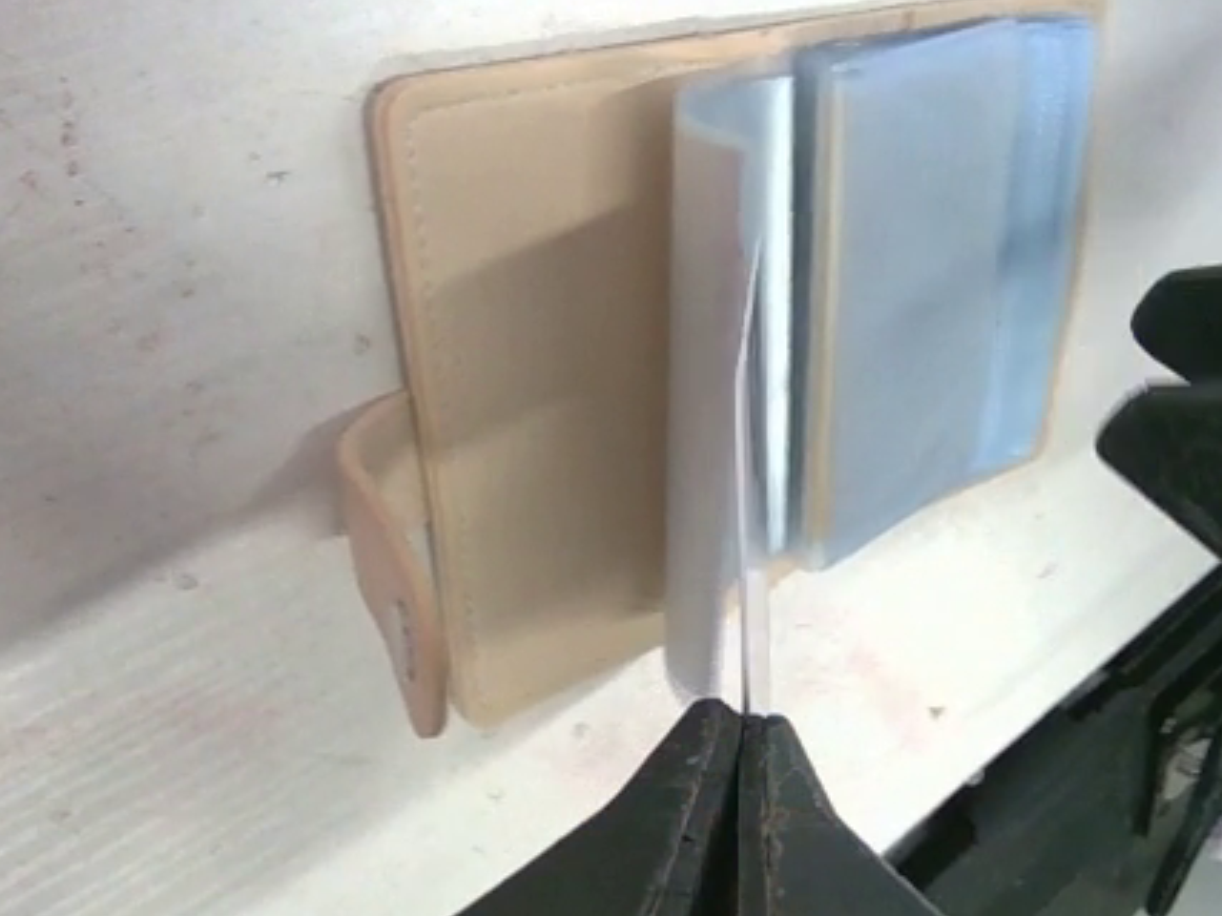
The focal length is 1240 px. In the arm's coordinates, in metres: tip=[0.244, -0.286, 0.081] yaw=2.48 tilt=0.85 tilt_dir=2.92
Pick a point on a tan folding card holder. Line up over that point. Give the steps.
Tan folding card holder: pixel (499, 462)
Going straight down, the gripper lands at: (452, 550)
Offset right in the image ≈ 0.013 m
Offset up in the image ≈ 0.008 m
Image right, in the arm's axes = (cos(yaw), sin(yaw)) = (cos(2.48), sin(2.48)) = (-0.789, 0.614)
Image up, in the arm's axes = (-sin(yaw), cos(yaw)) = (-0.614, -0.789)
Move = offset right * image right + offset up * image up = 0.013 * (-0.789, 0.614) + 0.008 * (-0.614, -0.789) = (-0.015, 0.002) m
New position = tip + move = (0.244, -0.286) + (-0.015, 0.002) = (0.229, -0.284) m
Length of the move = sqrt((-0.015)^2 + 0.002^2) = 0.015 m
Lined up before the move (within 0.02 m)? 0.015 < 0.02, so yes
